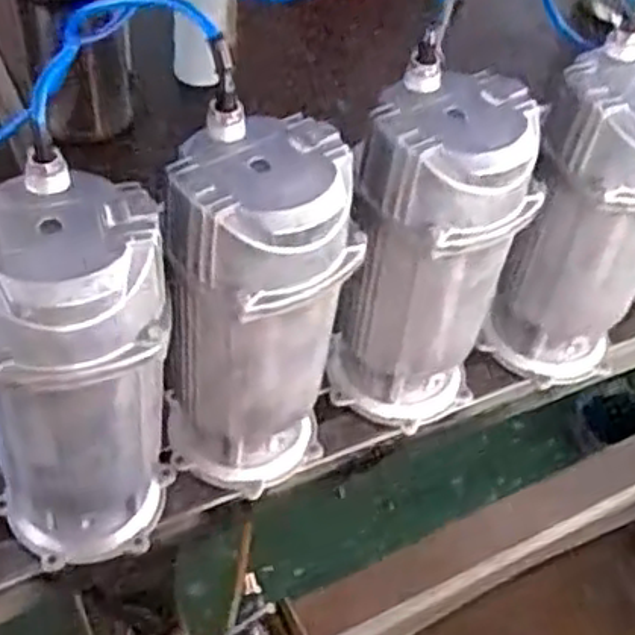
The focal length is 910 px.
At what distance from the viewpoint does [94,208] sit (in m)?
0.548

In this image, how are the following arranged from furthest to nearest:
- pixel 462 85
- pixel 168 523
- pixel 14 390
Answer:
1. pixel 168 523
2. pixel 462 85
3. pixel 14 390

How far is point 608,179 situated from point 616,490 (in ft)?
0.904

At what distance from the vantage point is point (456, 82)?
0.670m

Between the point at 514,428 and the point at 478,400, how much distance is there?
3.601 feet

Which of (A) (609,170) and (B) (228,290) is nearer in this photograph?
(B) (228,290)

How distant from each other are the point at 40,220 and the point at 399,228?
0.260 m

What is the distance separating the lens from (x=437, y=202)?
0.645 metres

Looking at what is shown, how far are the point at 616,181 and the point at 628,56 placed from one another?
0.097 meters

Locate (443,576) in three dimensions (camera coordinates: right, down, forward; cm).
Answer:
(10.0, 20.7, 75.0)

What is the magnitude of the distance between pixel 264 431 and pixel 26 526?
20.0cm

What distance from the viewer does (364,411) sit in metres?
0.830

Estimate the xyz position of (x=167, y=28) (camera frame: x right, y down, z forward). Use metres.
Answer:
(-0.185, -0.357, 1.104)

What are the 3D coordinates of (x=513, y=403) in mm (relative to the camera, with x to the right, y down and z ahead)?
(188, 83, 903)

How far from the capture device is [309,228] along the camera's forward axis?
0.574 meters

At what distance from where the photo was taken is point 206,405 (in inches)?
27.99

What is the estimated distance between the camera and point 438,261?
66.7cm

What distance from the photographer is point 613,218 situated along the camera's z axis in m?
0.727

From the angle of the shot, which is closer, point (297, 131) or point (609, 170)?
point (297, 131)

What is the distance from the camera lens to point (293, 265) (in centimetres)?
58.6

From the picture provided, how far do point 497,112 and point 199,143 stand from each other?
0.709 ft

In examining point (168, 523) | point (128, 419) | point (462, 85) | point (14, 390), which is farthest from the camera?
point (168, 523)

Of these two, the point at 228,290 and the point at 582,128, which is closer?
the point at 228,290
